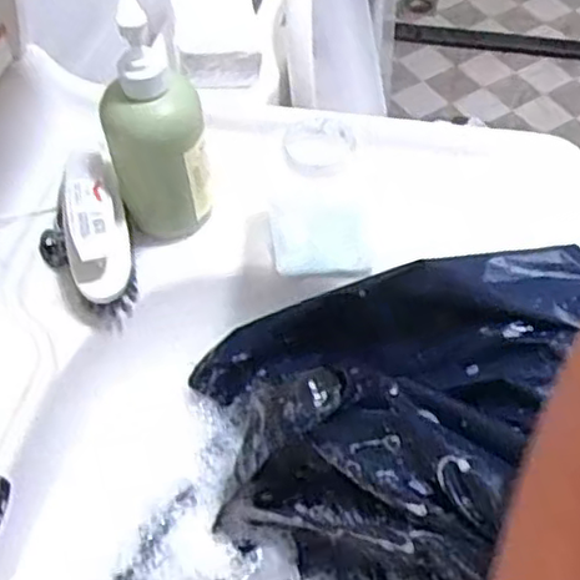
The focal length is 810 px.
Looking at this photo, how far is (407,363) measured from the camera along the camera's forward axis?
564 millimetres

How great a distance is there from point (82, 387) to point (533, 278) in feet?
1.10

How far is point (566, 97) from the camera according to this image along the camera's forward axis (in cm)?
197.1

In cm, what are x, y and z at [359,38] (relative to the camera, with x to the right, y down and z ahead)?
(9.3, -33.6, 106.0)

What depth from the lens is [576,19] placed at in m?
2.20

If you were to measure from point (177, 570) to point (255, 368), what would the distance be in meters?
0.15

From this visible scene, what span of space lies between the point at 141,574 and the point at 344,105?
0.72m

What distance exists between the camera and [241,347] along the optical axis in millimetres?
615

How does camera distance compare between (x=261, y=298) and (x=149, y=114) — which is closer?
(x=149, y=114)

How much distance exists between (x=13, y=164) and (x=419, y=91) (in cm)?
151.0

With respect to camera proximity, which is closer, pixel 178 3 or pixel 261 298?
pixel 261 298

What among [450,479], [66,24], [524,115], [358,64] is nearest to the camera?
[450,479]

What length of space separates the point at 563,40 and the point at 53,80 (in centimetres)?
182.0

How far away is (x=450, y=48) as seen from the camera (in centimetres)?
206.4

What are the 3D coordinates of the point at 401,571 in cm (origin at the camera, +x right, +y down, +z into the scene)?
(6.9, 17.5, 50.2)

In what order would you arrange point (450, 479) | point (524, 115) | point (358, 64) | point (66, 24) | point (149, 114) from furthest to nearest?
1. point (524, 115)
2. point (358, 64)
3. point (66, 24)
4. point (149, 114)
5. point (450, 479)

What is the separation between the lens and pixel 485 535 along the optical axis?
1.444 feet

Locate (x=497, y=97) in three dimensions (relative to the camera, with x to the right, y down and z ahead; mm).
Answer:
(513, -477, 1959)

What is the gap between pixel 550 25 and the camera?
2187mm

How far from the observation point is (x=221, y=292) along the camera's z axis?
620 millimetres

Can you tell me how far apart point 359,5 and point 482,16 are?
128.6 cm

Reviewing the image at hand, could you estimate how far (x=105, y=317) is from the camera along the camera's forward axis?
0.60 metres

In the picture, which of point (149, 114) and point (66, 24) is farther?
point (66, 24)
